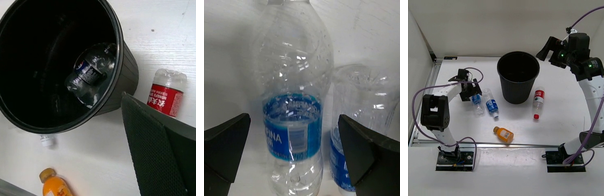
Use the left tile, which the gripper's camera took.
- Gripper tips nearest to the bin at (36, 60) or the dark-labelled bottle at (91, 73)?
- The bin.
